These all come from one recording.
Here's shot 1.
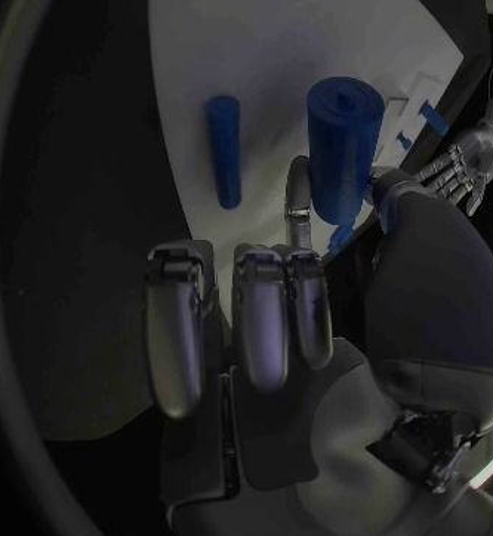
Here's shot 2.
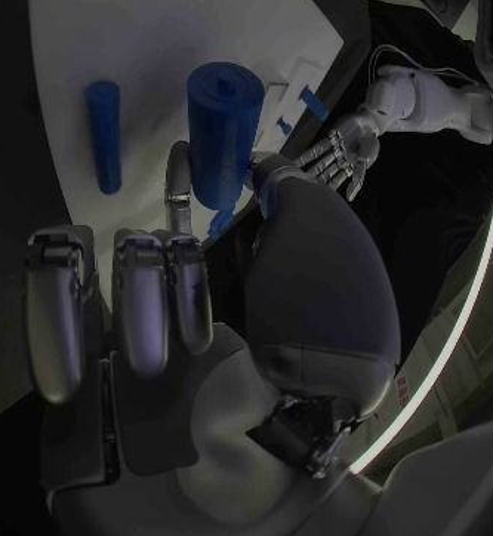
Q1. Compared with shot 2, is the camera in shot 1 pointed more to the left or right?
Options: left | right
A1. left

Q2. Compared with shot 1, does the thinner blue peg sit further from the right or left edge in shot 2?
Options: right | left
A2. right

